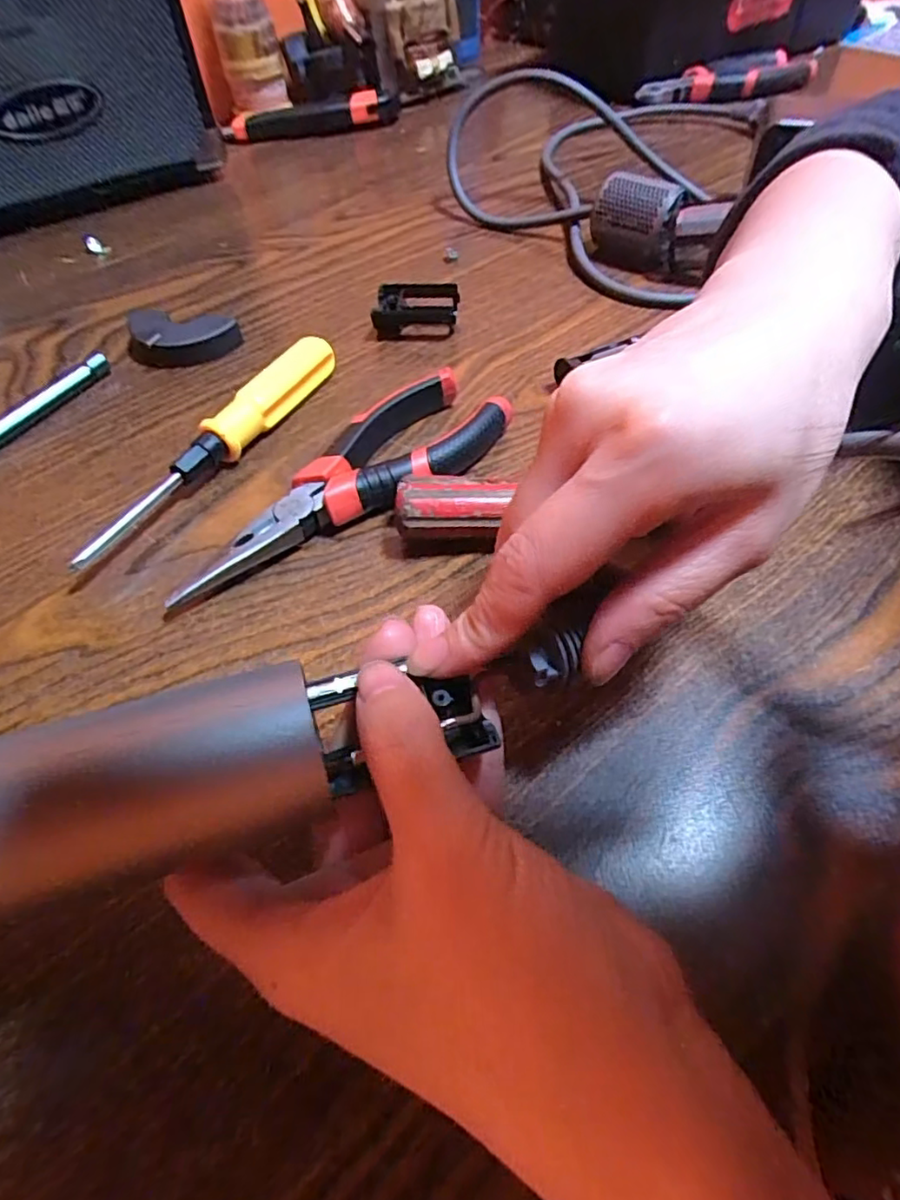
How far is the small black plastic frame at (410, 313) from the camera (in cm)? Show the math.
Opposite edges: (371, 311), (458, 311)
Physical size parallel to the image plane ≈ 4.7 cm
Size in pixels = 458 - 371 = 87 px
Focal length ≈ 620 px
Distance = focal length * physical size / size in pixels = 620 * 4.7 / 87 = 33.5 cm
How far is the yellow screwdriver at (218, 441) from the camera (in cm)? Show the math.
Opposite edges: (74, 572), (329, 342)
Physical size parallel to the image plane ≈ 15.0 cm
Size in pixels = sqrt((329 - 74)^2 + (572 - 342)^2) = 343 px
Distance = focal length * physical size / size in pixels = 620 * 15.0 / 343 = 27.1 cm
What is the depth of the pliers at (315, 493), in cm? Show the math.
Opposite edges: (170, 599), (506, 429)
Physical size parallel to the image plane ≈ 15.3 cm
Size in pixels = sqrt((506 - 170)^2 + (599 - 429)^2) = 377 px
Distance = focal length * physical size / size in pixels = 620 * 15.3 / 377 = 25.2 cm
